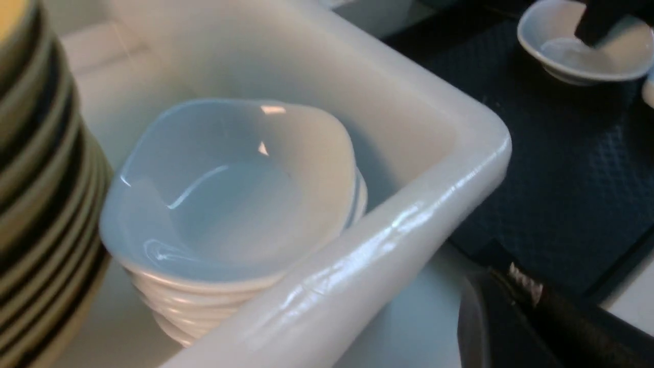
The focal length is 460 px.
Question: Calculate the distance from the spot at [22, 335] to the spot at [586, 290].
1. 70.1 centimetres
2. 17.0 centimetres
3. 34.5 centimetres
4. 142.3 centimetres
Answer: 3.

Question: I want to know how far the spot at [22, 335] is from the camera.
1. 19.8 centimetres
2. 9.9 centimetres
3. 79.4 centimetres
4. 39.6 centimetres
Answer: 1.

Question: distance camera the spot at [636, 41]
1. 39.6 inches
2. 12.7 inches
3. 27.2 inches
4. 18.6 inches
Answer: 4.

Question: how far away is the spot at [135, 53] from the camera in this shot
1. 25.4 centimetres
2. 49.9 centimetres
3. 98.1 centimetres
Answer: 2.

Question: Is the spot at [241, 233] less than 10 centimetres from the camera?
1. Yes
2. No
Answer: 2.

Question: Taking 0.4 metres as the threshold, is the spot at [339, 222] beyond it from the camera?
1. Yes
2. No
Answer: 2.

